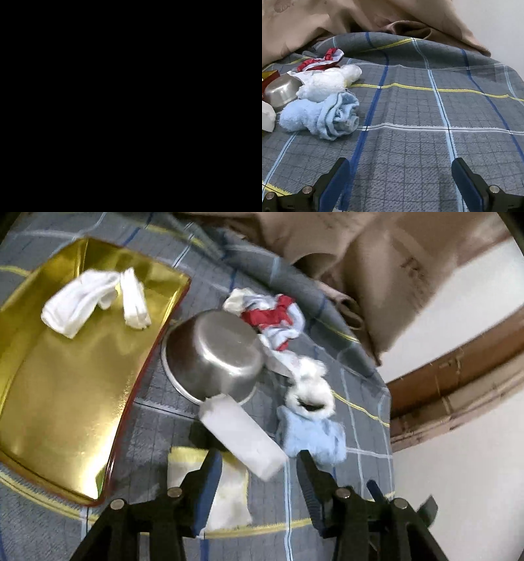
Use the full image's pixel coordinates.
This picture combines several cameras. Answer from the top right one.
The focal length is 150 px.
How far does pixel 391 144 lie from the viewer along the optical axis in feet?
0.52

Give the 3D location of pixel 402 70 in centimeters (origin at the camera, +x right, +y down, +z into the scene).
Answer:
(2.3, -8.4, 33.9)

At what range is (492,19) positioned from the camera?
0.39 meters

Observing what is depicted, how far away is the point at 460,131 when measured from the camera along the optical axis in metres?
0.17

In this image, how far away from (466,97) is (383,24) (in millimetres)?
356

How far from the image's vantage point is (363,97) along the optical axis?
0.788 feet

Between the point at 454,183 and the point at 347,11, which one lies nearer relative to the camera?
the point at 454,183

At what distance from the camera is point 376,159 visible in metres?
0.14

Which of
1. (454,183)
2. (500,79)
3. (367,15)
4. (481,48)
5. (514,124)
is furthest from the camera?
(367,15)

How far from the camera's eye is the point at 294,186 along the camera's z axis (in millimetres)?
108

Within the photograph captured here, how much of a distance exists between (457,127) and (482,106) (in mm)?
85

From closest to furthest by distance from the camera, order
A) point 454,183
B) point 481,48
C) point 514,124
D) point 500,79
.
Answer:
point 454,183, point 514,124, point 500,79, point 481,48

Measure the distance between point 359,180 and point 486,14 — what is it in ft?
2.06

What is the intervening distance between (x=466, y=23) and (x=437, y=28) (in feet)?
0.65

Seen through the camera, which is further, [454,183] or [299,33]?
[299,33]

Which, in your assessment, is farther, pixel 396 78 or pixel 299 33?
pixel 299 33

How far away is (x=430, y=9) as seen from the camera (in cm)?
30.3

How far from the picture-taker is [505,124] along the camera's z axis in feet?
0.58

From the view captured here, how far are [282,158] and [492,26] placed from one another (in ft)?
2.31

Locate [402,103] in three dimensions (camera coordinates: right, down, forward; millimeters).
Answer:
(14, -4, 225)

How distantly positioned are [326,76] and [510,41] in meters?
0.67

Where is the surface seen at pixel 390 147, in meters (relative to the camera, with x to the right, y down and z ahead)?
(-0.003, 0.045, 0.153)

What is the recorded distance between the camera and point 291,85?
0.23 m
